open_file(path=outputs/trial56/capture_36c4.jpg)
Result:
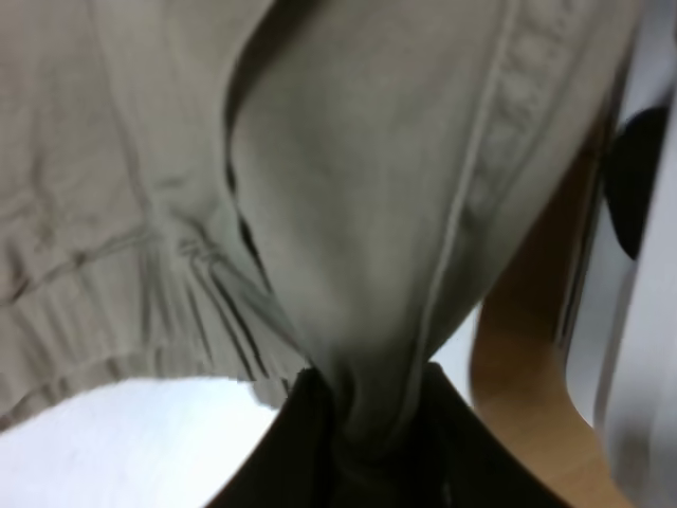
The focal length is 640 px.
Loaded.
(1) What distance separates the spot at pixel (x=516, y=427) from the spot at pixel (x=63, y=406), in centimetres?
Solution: approx. 20.7 centimetres
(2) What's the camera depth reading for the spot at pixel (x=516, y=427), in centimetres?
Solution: approx. 25.9 centimetres
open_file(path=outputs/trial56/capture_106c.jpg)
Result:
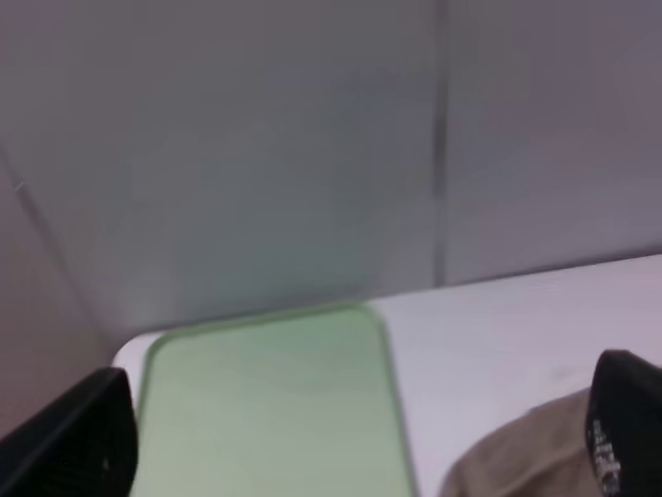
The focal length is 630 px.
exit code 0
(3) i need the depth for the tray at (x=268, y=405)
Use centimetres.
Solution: approx. 65.0 centimetres
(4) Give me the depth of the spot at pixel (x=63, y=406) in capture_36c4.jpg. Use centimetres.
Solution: approx. 30.9 centimetres
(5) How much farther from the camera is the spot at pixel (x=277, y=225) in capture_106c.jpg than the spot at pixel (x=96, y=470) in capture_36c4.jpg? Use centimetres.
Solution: 32.7 centimetres
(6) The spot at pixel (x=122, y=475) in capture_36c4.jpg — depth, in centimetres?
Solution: approx. 30.8 centimetres
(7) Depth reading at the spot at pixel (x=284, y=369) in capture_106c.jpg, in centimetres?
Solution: approx. 68.3 centimetres
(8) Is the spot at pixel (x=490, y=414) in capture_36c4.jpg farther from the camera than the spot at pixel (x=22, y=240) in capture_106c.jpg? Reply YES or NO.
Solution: NO
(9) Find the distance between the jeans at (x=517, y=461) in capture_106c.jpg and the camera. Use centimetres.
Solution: approx. 51.0 centimetres
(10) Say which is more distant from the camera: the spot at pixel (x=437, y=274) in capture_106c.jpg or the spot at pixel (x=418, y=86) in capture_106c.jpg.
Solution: the spot at pixel (x=437, y=274) in capture_106c.jpg
